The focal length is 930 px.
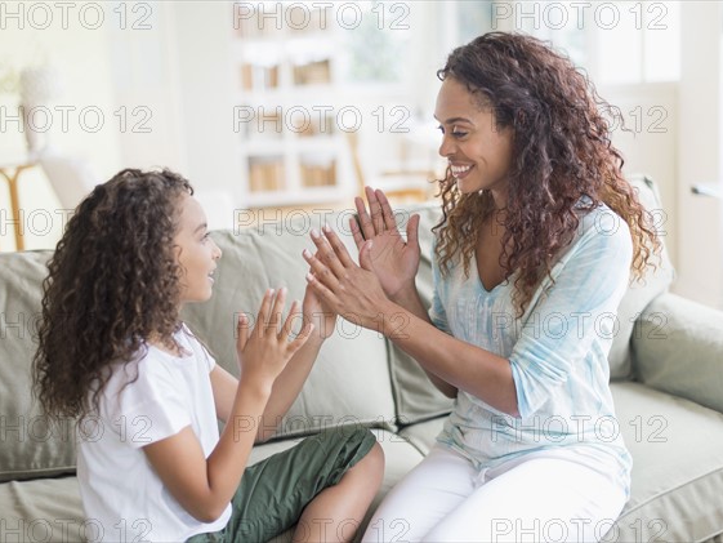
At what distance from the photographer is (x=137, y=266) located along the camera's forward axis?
1336mm

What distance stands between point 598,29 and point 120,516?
4313 mm

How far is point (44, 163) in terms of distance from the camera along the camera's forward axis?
4.01 meters

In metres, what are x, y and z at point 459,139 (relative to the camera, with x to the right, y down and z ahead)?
(0.16, -0.22, 1.54)

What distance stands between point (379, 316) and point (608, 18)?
3.86 m

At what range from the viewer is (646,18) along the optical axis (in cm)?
473

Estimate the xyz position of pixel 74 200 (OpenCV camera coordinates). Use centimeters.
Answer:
(-125, -31, 404)

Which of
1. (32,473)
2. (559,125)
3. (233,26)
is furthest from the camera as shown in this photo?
(233,26)

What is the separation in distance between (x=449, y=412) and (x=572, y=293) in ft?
2.20

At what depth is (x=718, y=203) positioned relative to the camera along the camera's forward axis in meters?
3.96

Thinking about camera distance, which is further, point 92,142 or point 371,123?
point 371,123

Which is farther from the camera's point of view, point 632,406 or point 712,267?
point 712,267

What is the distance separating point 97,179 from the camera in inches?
207

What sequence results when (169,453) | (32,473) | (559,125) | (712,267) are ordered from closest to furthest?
(169,453) < (559,125) < (32,473) < (712,267)

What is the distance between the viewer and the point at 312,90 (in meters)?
7.62

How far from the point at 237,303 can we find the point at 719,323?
3.47ft

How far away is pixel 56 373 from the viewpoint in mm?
1391

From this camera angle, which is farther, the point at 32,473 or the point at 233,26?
the point at 233,26

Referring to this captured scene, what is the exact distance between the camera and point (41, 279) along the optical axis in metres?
1.92

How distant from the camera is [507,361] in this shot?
1.49 m

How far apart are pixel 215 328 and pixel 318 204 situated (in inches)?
235

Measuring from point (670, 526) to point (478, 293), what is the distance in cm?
54

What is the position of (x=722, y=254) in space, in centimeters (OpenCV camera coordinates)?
(155, -7, 398)
